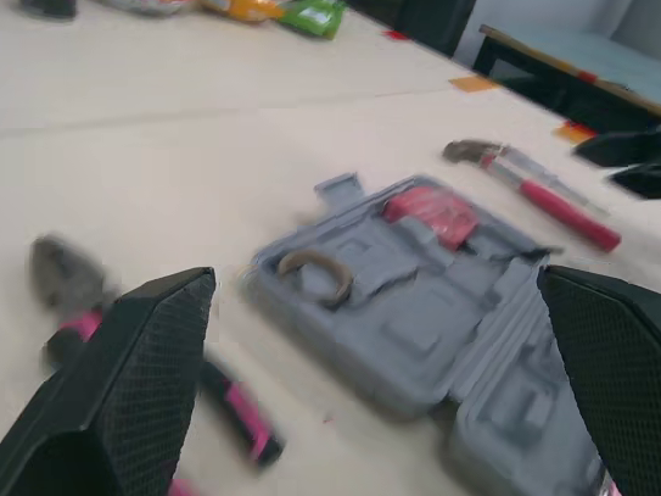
How far apart are pixel [332, 356] and pixel [76, 311] in real space, point to point (cm)? -> Roughly 11.2cm.
Tell me the distance from the viewpoint to pixel [66, 321]. Report lengths in cm. -> Roughly 19.5cm.
Pixel [332, 356] farther than pixel [181, 330] by (cm)? -> Roughly 14.3cm.
What's the distance between pixel [659, 489] and pixel [402, 45] (cm)? -> Roughly 84.1cm.
please estimate depth for pixel [659, 489]
Report lengths in cm. -> Roughly 6.5cm.
